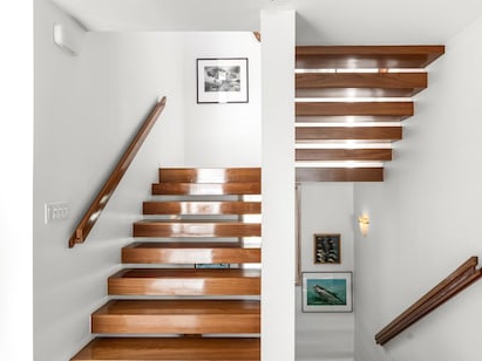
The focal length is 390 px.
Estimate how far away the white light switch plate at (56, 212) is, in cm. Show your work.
Opposite edges: (44, 213), (69, 213)
Physical span ≈ 14.1 cm
Apparent span = 69 - 44 = 25 px
Depth = focal length · physical span / apparent span = 390 · 14.1 / 25 = 220.0 cm
